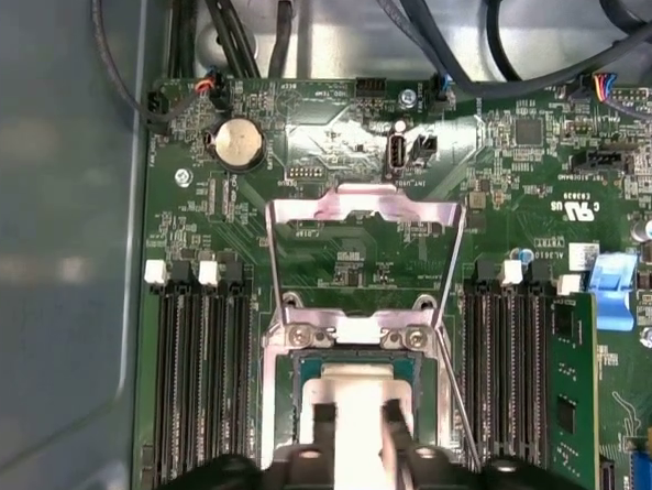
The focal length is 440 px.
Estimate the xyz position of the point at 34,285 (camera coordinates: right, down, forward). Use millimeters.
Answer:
(-82, 11, 123)

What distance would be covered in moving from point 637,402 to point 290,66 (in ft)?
0.681

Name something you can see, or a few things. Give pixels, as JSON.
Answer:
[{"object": "cpu cover", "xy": [363, 207]}]

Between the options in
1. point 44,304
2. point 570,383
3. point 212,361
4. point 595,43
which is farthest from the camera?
point 595,43

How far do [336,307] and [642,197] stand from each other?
13.7 centimetres

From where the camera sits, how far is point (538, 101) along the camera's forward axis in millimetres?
184

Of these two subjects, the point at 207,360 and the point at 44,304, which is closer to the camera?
the point at 44,304

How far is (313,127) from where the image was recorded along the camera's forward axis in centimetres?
18.5

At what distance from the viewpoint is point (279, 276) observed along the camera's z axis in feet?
0.582

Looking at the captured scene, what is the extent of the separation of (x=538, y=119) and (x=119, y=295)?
0.186m

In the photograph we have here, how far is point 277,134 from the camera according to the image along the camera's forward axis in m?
0.186

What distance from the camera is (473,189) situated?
182 mm

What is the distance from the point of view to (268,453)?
0.572 ft

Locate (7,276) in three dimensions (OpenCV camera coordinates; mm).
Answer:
(-82, 8, 112)

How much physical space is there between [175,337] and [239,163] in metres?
0.075

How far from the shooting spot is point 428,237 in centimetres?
18.1

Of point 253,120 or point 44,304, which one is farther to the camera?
point 253,120

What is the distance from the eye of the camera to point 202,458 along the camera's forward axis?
0.571ft
